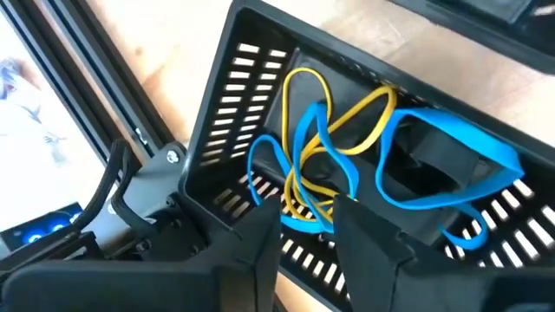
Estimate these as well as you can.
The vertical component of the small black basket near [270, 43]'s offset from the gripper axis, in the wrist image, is 6.2 cm up.
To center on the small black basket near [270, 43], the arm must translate left.
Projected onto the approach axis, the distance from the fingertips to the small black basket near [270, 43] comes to 5.7 cm.
